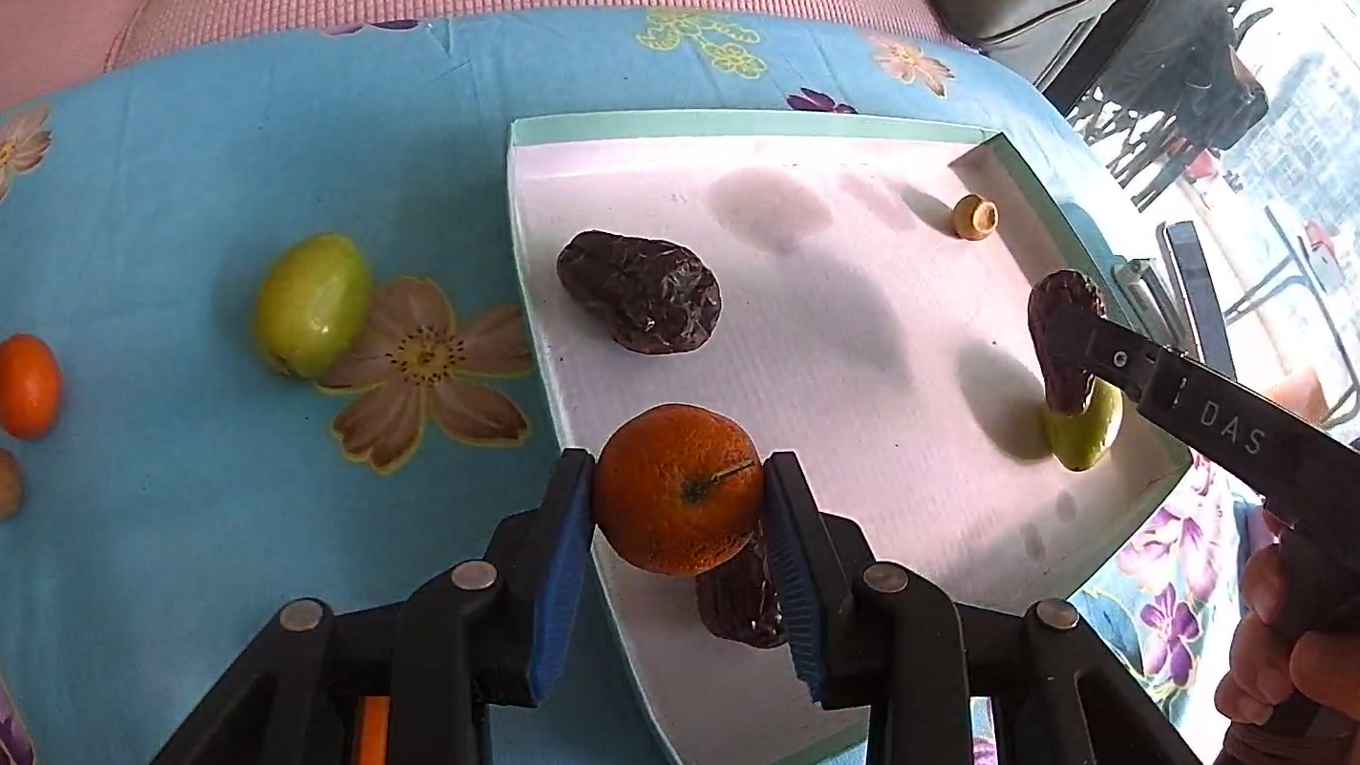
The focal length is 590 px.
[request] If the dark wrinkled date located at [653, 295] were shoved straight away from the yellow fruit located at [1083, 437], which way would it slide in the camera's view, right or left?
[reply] left
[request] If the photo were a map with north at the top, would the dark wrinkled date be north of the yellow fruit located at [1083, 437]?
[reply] yes
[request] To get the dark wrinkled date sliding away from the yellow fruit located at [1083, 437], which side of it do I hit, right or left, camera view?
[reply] right
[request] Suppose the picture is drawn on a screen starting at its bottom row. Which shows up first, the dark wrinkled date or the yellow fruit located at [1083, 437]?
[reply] the yellow fruit
